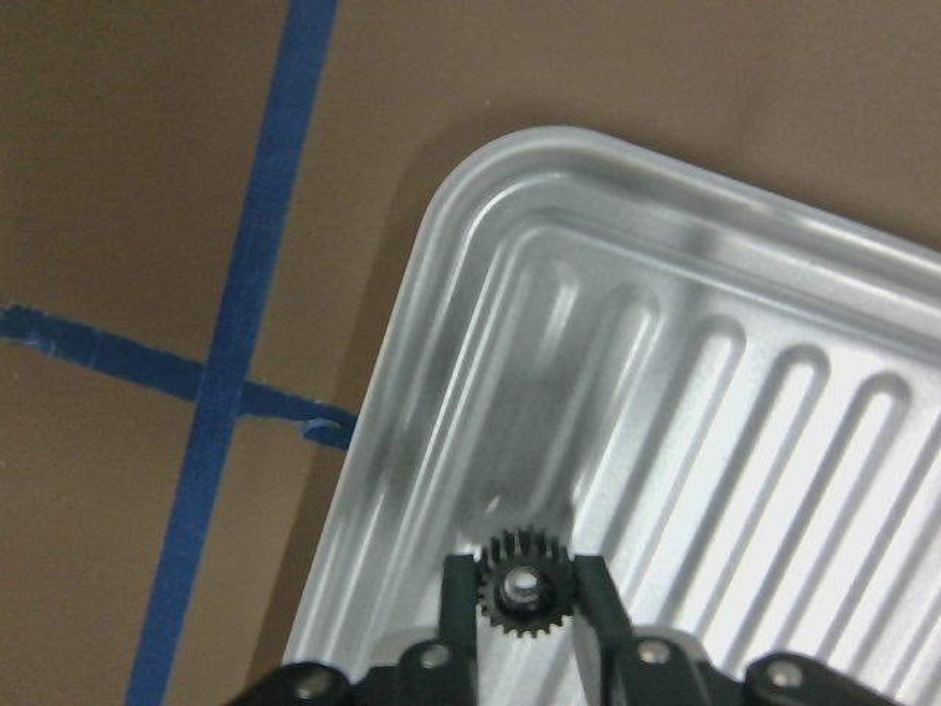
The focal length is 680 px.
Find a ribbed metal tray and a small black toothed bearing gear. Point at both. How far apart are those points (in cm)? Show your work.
Ribbed metal tray: pixel (657, 361), depth ≈ 15.1 cm
Small black toothed bearing gear: pixel (524, 569), depth ≈ 14.2 cm
Gap in the image plane ≈ 5.3 cm
Depth gap = 15.1 - 14.2 = 0.9 cm
Straight-line distance = √(gap in the image plane² + depth gap²) = √(5.3² + 0.9²) = 5.4 cm
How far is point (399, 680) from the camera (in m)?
0.104
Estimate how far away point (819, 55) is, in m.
0.139
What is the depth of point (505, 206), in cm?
14.5
